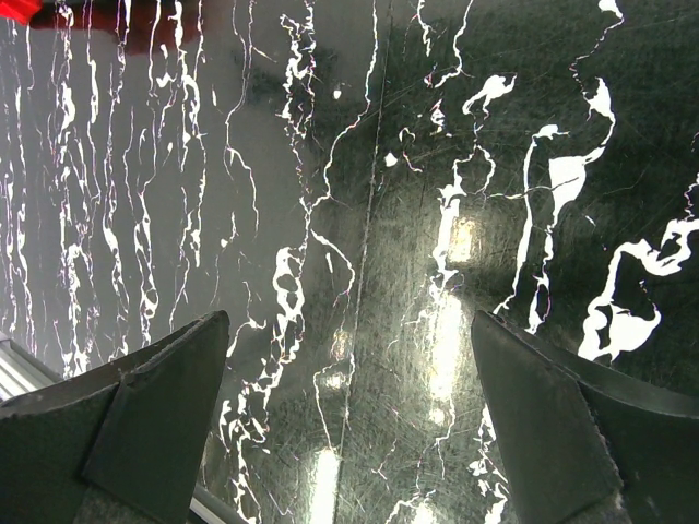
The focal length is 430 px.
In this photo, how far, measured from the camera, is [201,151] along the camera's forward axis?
0.956ft

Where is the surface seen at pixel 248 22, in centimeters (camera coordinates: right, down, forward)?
(-6.3, -14.7, 25.5)

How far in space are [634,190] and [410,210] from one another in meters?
0.091

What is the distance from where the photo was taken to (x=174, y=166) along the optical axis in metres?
0.312

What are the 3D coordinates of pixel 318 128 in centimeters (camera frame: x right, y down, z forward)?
(-1.9, -7.5, 23.2)

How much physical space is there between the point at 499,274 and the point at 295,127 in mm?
139

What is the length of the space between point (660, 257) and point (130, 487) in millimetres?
173

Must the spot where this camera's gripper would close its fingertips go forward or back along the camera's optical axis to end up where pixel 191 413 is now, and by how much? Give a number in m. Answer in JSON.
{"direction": "back", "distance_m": 0.033}

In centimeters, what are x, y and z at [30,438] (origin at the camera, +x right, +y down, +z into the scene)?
(-4.5, 2.4, 5.9)

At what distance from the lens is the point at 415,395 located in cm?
21.3

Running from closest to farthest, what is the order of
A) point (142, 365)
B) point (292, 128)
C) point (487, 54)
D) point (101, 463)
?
point (101, 463) < point (142, 365) < point (487, 54) < point (292, 128)

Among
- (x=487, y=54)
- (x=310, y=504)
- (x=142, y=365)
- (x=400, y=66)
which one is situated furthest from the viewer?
(x=310, y=504)

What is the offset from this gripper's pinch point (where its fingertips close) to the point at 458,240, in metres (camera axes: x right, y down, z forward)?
(0.049, -0.031, 0.043)

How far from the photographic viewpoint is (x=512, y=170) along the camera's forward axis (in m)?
0.176

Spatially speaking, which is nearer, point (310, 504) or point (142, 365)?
point (142, 365)

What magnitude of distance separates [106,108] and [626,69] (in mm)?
378

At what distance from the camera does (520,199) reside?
0.576 ft

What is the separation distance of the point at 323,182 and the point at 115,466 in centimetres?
17.7

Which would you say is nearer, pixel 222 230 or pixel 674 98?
pixel 674 98

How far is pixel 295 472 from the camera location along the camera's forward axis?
26.9 cm

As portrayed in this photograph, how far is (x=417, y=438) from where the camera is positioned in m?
0.214

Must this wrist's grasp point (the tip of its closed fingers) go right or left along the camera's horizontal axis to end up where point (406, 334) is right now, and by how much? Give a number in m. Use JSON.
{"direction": "right", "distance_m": 0.028}

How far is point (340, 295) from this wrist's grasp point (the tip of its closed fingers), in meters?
0.085

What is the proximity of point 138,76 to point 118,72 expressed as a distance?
0.032 m

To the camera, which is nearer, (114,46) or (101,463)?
(101,463)

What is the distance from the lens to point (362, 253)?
0.223 m

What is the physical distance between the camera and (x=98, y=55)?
361 mm
